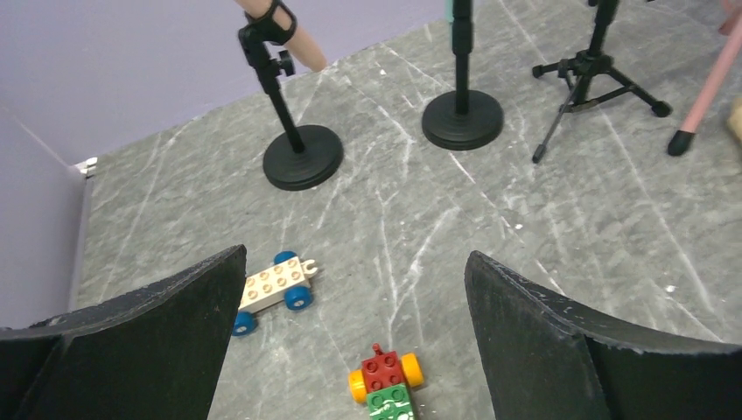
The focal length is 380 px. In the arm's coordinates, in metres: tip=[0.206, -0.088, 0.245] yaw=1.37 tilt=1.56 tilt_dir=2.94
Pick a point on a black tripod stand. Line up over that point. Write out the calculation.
Black tripod stand: at (591, 63)
Going straight down, the gripper lands at: (400, 383)
Offset right in the picture ≈ 0.231 m
Offset up in the picture ≈ 0.312 m
Picture right, in the arm's axes = (cos(yaw), sin(yaw)) = (cos(1.37), sin(1.37)) = (0.199, 0.980)
Picture up, in the arm's axes = (-sin(yaw), cos(yaw)) = (-0.980, 0.199)
Move = offset right · picture right + offset up · picture up = 0.231 · (0.199, 0.980) + 0.312 · (-0.980, 0.199) = (-0.260, 0.288) m
Goal = tip + move = (0.206, -0.088) + (-0.260, 0.288) = (-0.054, 0.200) m
Length of the move = √((-0.260)² + 0.288²) = 0.388 m
Lined up before the move (within 0.02 m)? 0.388 ≥ 0.02, so no
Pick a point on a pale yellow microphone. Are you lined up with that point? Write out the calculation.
Pale yellow microphone: at (302, 47)
Going straight down, the gripper lands at: (400, 383)
Offset right in the picture ≈ -0.097 m
Offset up in the picture ≈ 0.366 m
Picture right, in the arm's axes = (cos(yaw), sin(yaw)) = (cos(1.37), sin(1.37)) = (0.199, 0.980)
Picture up, in the arm's axes = (-sin(yaw), cos(yaw)) = (-0.980, 0.199)
Move = offset right · picture right + offset up · picture up = -0.097 · (0.199, 0.980) + 0.366 · (-0.980, 0.199) = (-0.378, -0.022) m
Goal = tip + move = (0.206, -0.088) + (-0.378, -0.022) = (-0.172, -0.110) m
Length of the move = √((-0.378)² + (-0.022)²) = 0.379 m
Lined up (within 0.02 m)? 0.379 ≥ 0.02, so no
